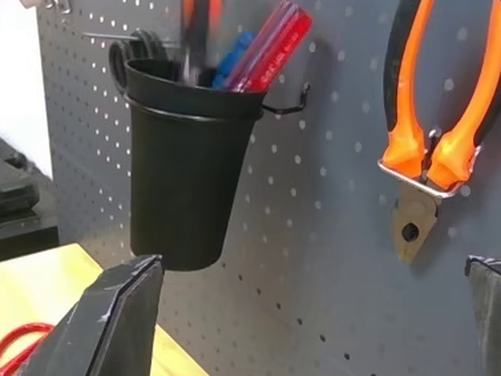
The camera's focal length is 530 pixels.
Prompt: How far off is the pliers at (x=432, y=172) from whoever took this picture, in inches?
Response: 10.2 inches.

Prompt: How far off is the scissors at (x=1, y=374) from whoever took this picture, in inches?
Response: 19.5 inches.

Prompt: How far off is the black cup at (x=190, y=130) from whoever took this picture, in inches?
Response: 11.5 inches.

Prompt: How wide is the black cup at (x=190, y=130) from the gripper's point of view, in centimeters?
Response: 6.6 centimeters.

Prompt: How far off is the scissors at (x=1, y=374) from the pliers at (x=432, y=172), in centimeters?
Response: 44.1 centimeters.

